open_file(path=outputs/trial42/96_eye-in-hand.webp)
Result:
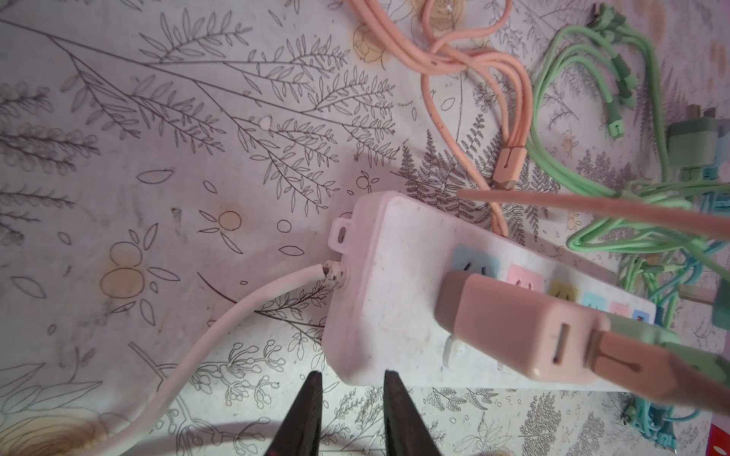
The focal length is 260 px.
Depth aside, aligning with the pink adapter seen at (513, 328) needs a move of 5.5 cm to the right and 2.4 cm up.
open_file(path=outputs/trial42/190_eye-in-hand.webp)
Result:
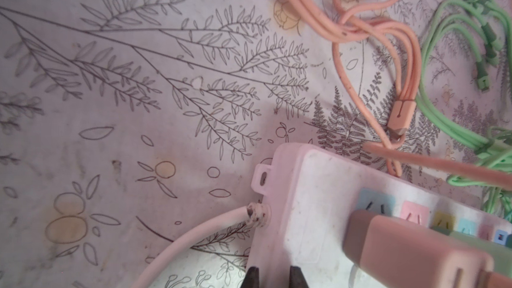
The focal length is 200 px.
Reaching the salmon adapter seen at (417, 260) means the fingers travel 5.6 cm to the right, 2.1 cm up and 0.8 cm back.
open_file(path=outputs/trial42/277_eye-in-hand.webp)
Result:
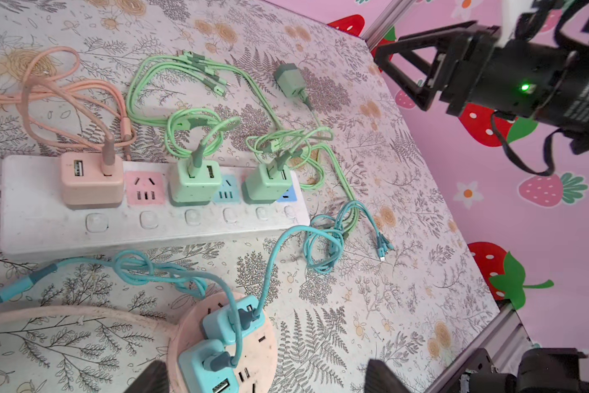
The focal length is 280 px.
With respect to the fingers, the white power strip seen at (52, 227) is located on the left.
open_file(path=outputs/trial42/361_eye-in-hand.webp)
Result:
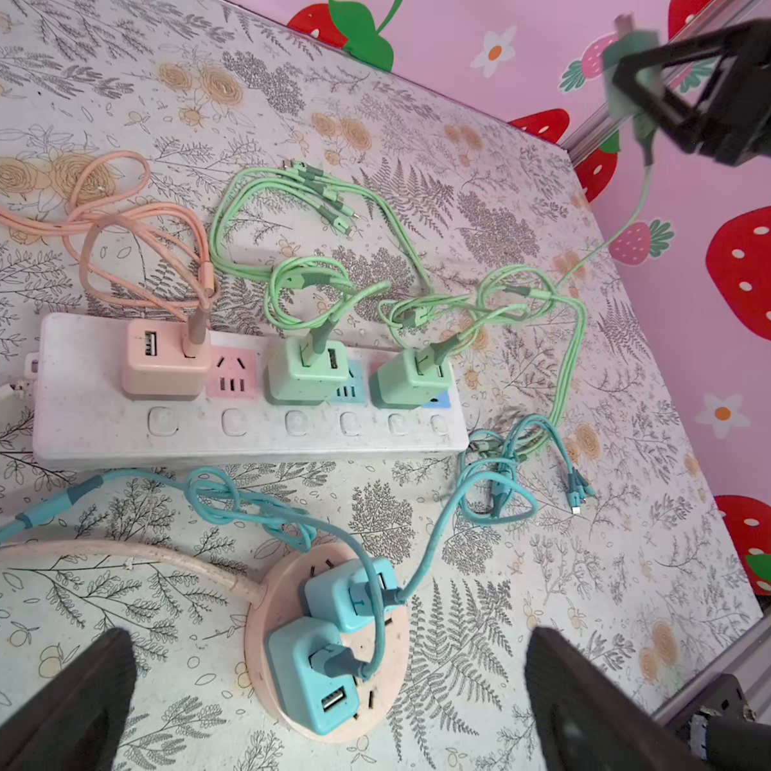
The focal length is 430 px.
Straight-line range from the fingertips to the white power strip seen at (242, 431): 18.6 cm.
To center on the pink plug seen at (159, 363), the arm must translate left.
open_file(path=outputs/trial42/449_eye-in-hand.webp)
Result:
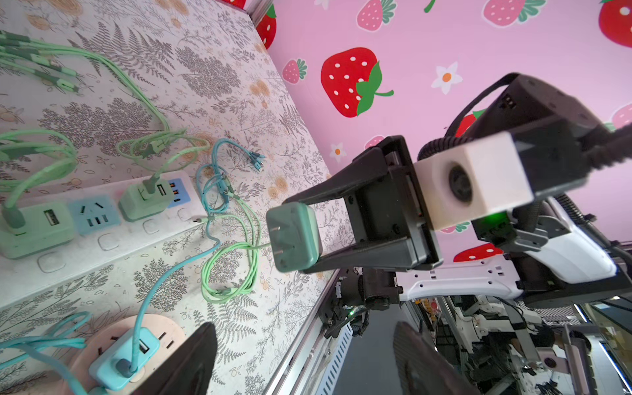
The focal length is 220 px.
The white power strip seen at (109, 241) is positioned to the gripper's left.
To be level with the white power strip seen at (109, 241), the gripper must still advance 13.5 cm.
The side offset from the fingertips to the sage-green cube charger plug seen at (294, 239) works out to 0.7 cm to the left.
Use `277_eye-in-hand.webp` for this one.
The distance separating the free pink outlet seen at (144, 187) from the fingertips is 22.8 cm.
